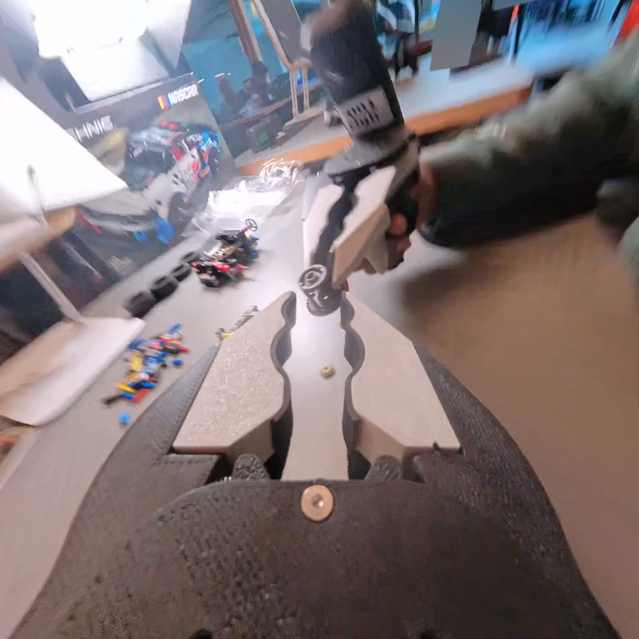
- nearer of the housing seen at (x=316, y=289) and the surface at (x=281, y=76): The housing seen at (x=316, y=289)
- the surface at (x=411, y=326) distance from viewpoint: 25.3 centimeters
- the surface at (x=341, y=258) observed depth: 16.8 centimeters
